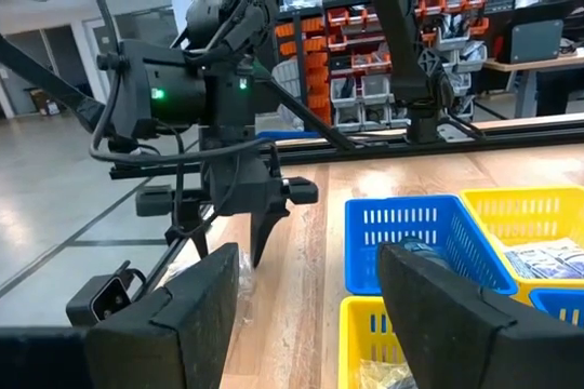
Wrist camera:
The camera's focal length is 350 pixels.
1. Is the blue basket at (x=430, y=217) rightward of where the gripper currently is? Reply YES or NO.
YES.
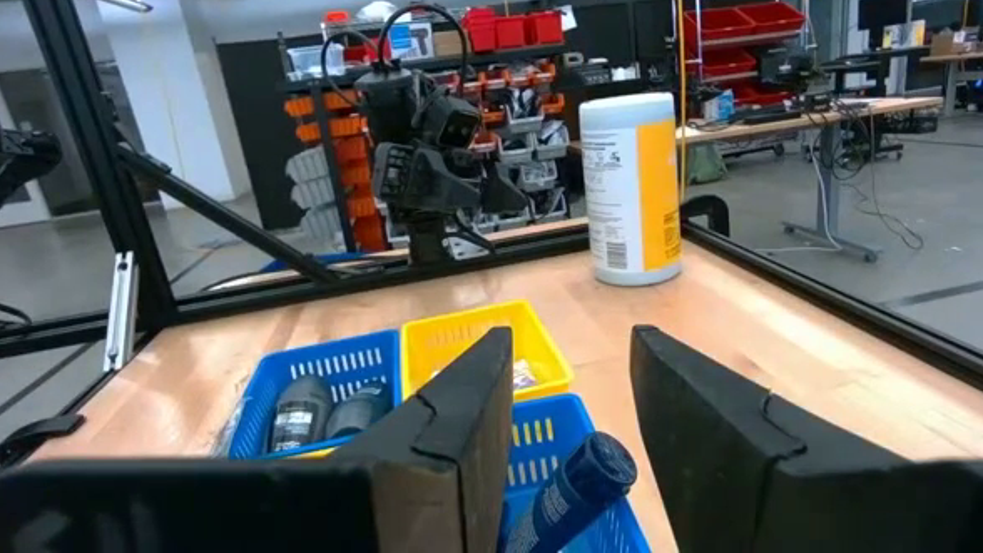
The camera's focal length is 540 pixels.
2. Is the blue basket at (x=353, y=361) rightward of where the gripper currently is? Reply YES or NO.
NO.
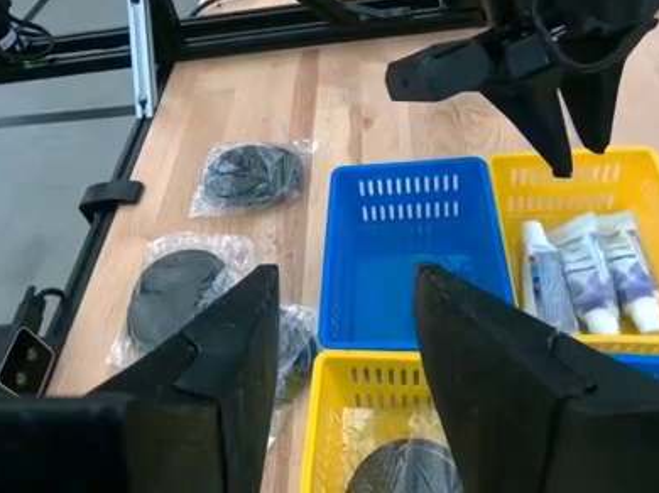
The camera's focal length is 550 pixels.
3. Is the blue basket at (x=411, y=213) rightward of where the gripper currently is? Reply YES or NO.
YES.
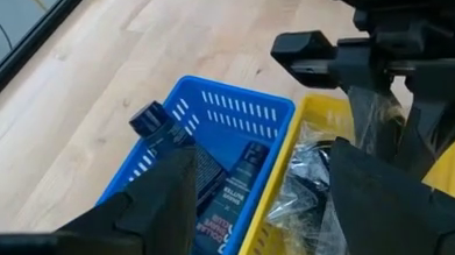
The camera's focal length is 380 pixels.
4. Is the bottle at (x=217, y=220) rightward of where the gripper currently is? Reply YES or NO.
NO.
